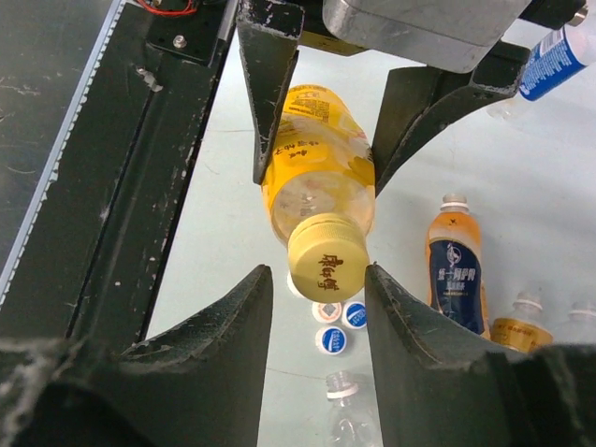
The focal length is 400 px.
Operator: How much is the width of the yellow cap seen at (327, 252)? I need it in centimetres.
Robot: Approximately 2.9 cm.
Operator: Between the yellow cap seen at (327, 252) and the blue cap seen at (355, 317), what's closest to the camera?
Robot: The yellow cap.
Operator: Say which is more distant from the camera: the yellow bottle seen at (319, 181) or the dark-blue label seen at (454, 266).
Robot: The dark-blue label.
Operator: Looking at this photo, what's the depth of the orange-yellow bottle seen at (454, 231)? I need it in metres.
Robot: Approximately 0.438 m.
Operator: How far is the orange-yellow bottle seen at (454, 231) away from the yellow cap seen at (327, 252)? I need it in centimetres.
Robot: Approximately 32.6 cm.
